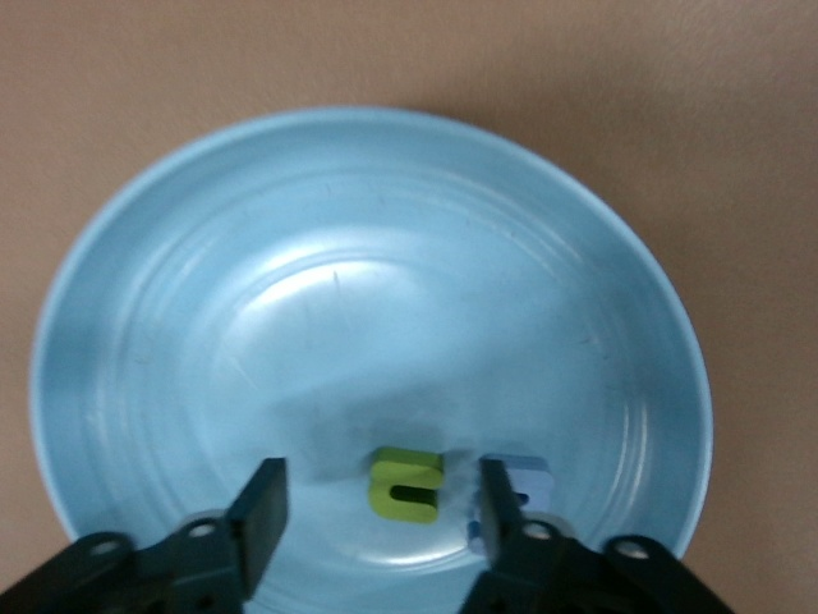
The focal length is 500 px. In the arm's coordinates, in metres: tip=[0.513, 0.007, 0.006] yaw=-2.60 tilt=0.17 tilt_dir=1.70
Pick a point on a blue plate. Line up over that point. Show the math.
Blue plate: at (325, 287)
Spot straight below the gripper: (381, 499)
Error right in the picture ≈ -0.016 m
Error up in the picture ≈ 0.071 m
Picture right, in the arm's axes = (cos(yaw), sin(yaw)) = (cos(-2.60), sin(-2.60)) = (-0.857, -0.516)
Picture up, in the arm's axes = (-sin(yaw), cos(yaw)) = (0.516, -0.857)
Move = error right × picture right + error up × picture up = -0.016 × (-0.857, -0.516) + 0.071 × (0.516, -0.857) = (0.050, -0.053) m
New position = tip + move = (0.513, 0.007) + (0.050, -0.053) = (0.563, -0.046) m
Distance to move = √(0.050² + (-0.053)²) = 0.073 m
Already lined up (within 0.02 m)? 0.073 ≥ 0.02, so no
